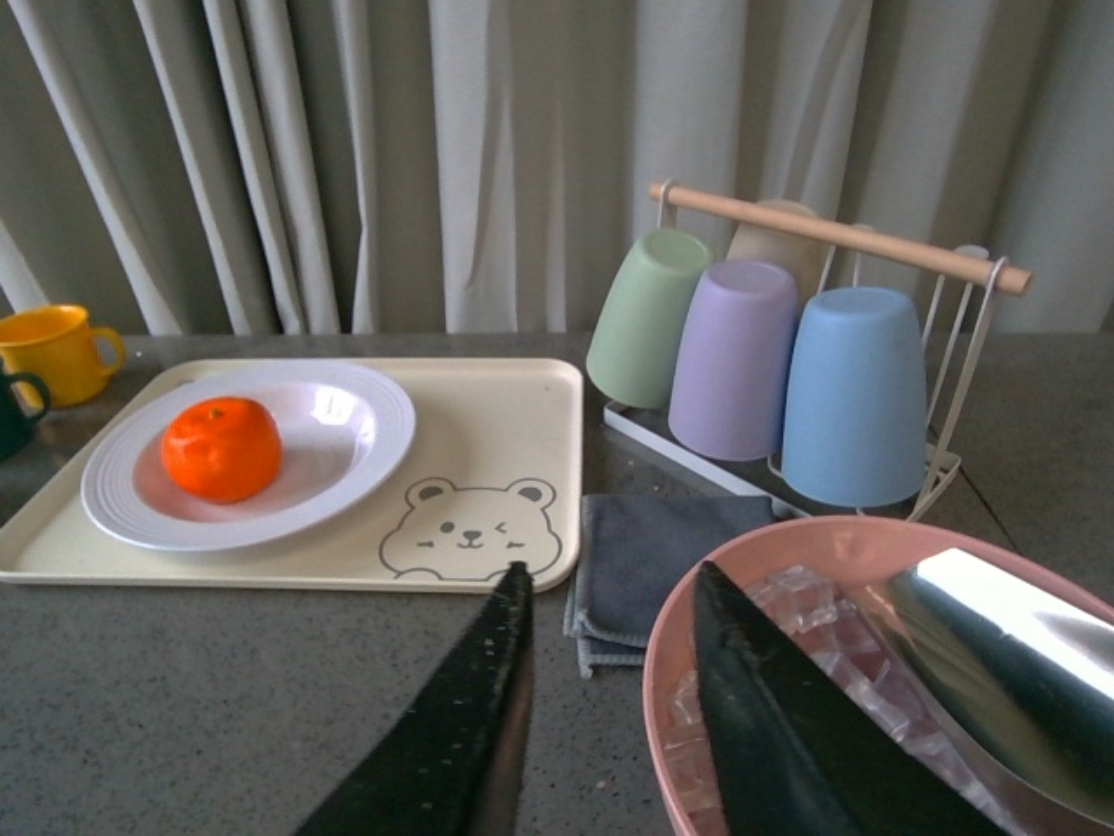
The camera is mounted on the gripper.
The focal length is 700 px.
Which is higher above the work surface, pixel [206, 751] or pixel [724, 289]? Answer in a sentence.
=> Of pixel [206, 751] and pixel [724, 289], pixel [724, 289] is higher.
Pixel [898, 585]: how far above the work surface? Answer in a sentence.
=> Pixel [898, 585] is 69 millimeters above the work surface.
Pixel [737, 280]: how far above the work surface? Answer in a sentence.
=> Measured up from the work surface, pixel [737, 280] is at 157 millimeters.
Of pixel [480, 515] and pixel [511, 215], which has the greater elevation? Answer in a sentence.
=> The one that's higher is pixel [511, 215].
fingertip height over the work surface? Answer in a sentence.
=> The tool tip's height over the work surface is 231 millimeters.
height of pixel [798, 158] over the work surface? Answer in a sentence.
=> Relative to the work surface, the height of pixel [798, 158] is 170 millimeters.
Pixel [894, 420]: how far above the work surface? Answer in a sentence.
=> Measured up from the work surface, pixel [894, 420] is at 107 millimeters.
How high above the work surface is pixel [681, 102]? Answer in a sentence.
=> Pixel [681, 102] is 215 millimeters above the work surface.
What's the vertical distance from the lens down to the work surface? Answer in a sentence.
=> The lens's height over the work surface is 305 millimeters.
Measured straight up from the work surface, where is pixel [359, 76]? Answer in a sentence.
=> Measured up from the work surface, pixel [359, 76] is at 237 millimeters.
